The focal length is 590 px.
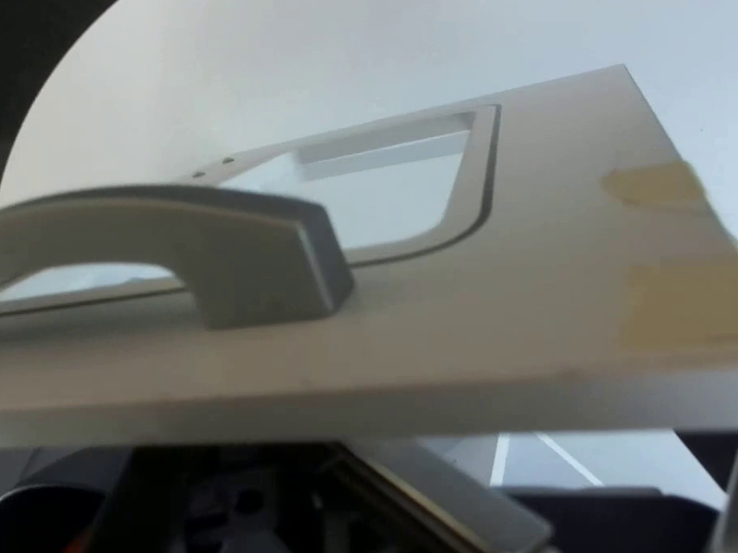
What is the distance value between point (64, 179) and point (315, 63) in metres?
0.278

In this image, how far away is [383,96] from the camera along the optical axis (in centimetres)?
42.7

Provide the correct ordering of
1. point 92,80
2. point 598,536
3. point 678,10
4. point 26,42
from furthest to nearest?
point 26,42 → point 92,80 → point 678,10 → point 598,536

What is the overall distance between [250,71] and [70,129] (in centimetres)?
19.1

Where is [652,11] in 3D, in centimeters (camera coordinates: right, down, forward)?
(17.1, -16.0, 35.0)

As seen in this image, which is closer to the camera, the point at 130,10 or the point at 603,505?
the point at 603,505

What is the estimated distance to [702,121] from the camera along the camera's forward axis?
0.364m

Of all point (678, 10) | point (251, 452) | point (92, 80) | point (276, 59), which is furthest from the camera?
point (92, 80)

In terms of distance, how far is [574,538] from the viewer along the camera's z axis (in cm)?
7.4

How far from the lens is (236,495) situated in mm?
109

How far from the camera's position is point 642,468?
48.3cm

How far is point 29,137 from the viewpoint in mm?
550

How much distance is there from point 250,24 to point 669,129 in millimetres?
301

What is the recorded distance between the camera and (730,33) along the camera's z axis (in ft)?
1.118

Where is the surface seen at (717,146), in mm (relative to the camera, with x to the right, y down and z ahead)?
(222, -83, 368)

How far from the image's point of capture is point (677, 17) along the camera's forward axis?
34.7 centimetres

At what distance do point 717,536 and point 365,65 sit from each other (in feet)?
1.285

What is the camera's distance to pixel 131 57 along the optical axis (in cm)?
48.2

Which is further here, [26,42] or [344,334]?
[26,42]

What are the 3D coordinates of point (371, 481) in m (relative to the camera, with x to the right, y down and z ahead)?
(0.000, 0.030, 0.086)

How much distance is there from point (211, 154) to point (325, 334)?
1.428ft

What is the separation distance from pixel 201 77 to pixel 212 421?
0.437 metres

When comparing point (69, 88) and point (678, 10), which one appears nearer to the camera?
point (678, 10)
